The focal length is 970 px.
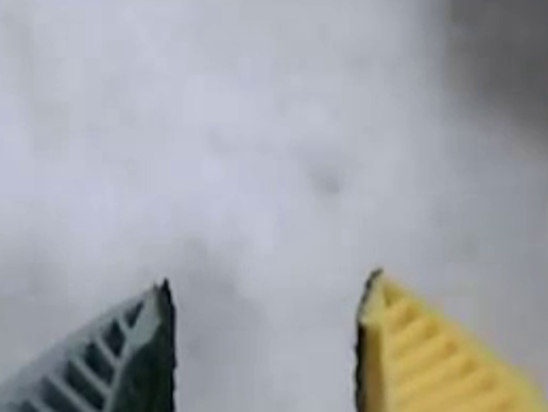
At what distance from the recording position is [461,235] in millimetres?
162

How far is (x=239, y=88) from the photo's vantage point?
0.530 ft

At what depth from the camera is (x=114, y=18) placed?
161 mm

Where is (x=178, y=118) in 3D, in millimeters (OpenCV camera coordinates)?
(-16, -15, 161)

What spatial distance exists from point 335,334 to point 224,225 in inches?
0.98

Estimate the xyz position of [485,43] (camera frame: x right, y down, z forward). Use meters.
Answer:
(0.035, -0.027, 0.164)

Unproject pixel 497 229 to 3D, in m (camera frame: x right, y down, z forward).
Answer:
(0.037, 0.004, 0.162)

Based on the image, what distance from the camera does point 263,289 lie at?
0.16 meters

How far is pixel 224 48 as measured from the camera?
0.16 meters

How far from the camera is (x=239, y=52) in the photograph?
6.38 inches

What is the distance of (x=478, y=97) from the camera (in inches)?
6.51

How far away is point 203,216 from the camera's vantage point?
15.9 centimetres

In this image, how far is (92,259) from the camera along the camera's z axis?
0.16 m
